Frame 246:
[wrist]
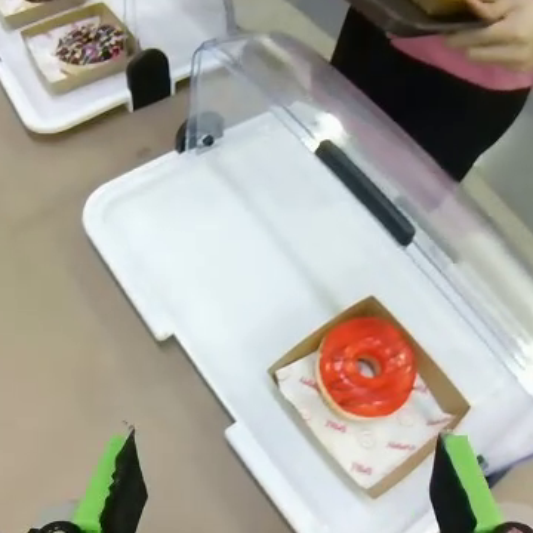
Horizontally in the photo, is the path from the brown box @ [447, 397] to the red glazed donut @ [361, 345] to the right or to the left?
left
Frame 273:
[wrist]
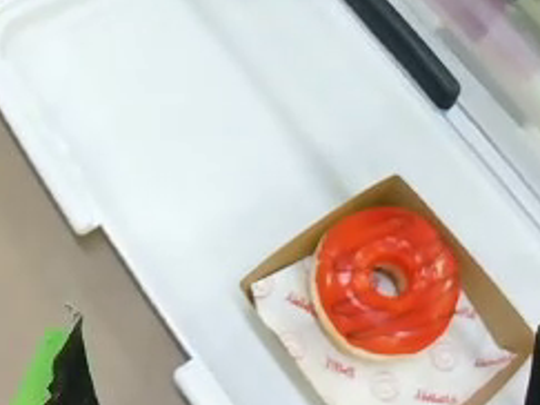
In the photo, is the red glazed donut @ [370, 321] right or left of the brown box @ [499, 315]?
left
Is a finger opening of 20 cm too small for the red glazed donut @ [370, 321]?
no
